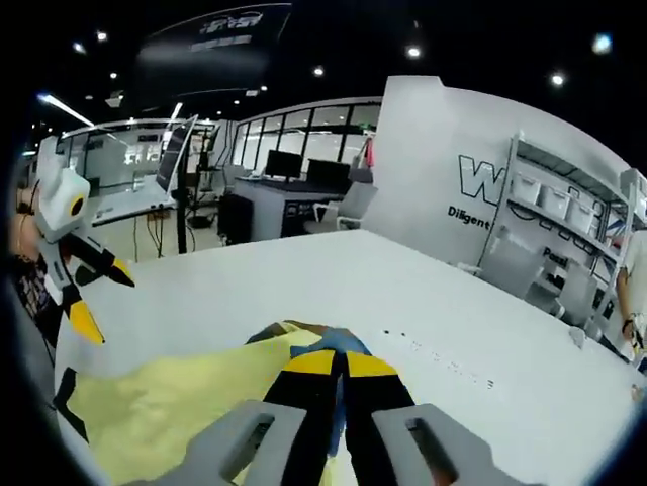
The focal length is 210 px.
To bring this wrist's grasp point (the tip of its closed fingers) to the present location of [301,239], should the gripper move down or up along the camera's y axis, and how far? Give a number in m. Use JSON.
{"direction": "up", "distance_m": 0.105}

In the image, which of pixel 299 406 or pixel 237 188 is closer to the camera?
pixel 299 406

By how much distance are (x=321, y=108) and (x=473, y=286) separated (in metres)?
4.249

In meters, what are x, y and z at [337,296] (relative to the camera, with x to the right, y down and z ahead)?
(0.004, 0.090, 0.449)

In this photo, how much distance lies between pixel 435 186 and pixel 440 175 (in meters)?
0.151

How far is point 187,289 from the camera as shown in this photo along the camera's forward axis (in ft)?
1.129

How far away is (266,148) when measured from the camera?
4.648m

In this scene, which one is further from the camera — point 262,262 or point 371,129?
point 371,129

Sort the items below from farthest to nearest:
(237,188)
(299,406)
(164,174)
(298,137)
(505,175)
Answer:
1. (298,137)
2. (237,188)
3. (505,175)
4. (164,174)
5. (299,406)

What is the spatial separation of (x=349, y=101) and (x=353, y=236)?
3428 millimetres

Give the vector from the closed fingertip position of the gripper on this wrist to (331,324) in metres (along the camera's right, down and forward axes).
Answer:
(-0.019, 0.068, 0.232)

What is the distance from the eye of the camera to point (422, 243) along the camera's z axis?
2.404 metres

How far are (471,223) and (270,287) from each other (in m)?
2.357

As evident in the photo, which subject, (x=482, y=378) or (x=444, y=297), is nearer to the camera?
(x=482, y=378)

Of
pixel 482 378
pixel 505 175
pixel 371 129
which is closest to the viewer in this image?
pixel 482 378

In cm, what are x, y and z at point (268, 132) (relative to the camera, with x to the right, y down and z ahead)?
(-168.0, -305.6, 454.9)

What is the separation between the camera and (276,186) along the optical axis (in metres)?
2.197

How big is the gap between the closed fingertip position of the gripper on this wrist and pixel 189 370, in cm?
22.9

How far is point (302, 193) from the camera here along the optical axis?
6.970 ft

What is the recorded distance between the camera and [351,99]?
3070 millimetres

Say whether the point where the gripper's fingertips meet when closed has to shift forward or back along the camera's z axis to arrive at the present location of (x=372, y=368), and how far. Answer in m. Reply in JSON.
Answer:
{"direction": "back", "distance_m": 0.044}

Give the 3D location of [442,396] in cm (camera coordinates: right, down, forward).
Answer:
(15.6, 20.8, 23.2)

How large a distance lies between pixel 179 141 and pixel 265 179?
2.365m

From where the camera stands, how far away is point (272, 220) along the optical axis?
2.118 meters

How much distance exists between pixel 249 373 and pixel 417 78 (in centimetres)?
323.7

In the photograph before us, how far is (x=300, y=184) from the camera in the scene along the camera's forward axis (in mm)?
2732

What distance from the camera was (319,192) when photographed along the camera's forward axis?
7.652 ft
